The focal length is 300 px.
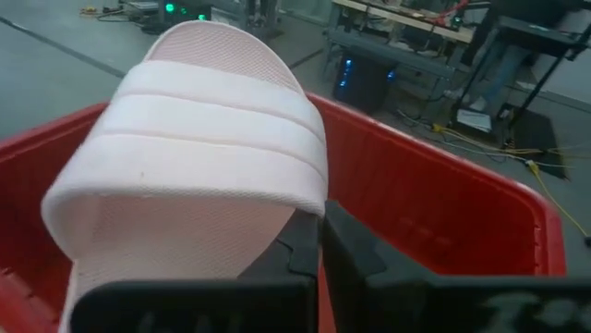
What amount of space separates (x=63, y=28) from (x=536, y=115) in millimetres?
5449

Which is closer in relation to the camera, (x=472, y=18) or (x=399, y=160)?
(x=399, y=160)

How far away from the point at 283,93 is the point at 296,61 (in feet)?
12.51

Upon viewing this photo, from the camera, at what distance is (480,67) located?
9.411 feet

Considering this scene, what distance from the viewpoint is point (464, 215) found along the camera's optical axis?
0.46 metres

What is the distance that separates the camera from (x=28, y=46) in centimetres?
288.7

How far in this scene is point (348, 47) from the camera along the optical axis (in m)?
2.93

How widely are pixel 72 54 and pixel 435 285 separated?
12.505ft

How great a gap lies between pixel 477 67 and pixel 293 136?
3378 millimetres

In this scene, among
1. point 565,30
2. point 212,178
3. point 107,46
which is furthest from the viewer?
point 107,46

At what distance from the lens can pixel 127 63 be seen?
292.6 centimetres

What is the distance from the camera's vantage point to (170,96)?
11.9cm

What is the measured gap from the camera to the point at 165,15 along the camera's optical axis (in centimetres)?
332.4

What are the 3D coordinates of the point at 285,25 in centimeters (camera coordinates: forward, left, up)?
(480.3, 18.4, 225.6)

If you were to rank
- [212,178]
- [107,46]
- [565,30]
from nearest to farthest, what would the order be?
1. [212,178]
2. [565,30]
3. [107,46]

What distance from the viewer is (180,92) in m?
0.12

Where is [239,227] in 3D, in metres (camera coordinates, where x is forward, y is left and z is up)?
(0.149, 0.028, -0.030)

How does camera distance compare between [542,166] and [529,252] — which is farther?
[542,166]

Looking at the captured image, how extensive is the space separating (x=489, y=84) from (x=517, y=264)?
3416 millimetres

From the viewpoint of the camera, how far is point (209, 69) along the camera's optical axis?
5.23 inches

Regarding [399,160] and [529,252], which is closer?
[529,252]

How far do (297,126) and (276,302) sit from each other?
0.10 meters

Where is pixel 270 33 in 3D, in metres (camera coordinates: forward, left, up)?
(4.012, 0.363, 1.773)
